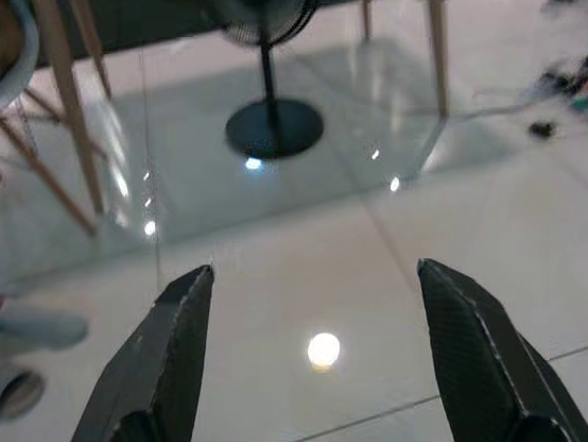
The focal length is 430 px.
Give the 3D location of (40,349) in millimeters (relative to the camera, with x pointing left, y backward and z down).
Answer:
(532, -891, 269)

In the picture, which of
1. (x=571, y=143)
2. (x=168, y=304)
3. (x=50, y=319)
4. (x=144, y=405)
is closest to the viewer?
(x=144, y=405)

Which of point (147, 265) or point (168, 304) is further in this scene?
point (147, 265)

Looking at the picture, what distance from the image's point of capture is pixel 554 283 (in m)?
0.90

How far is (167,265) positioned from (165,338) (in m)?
0.97

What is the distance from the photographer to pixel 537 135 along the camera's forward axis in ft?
3.98

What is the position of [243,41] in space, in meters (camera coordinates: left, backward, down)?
(0.124, -1.062, -0.439)

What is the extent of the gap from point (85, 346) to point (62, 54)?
628mm

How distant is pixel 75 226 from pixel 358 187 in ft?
2.44

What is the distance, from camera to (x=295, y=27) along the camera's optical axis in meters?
1.08

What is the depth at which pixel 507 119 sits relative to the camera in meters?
1.27

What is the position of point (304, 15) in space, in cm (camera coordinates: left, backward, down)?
(-2.4, -107.8, -50.9)

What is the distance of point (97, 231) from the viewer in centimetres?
109.5

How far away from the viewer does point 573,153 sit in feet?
3.78

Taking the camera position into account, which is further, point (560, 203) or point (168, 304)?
point (560, 203)

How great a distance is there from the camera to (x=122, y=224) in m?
1.11

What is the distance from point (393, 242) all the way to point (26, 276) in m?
0.87

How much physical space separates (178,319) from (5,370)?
0.96 metres

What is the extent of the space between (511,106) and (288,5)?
28.66 inches

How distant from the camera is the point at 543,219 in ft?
3.31

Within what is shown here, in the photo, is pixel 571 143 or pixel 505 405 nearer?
pixel 505 405

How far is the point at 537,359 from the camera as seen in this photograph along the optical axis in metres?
0.08

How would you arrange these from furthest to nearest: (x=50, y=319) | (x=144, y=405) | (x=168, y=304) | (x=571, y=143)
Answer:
(x=571, y=143) → (x=50, y=319) → (x=168, y=304) → (x=144, y=405)
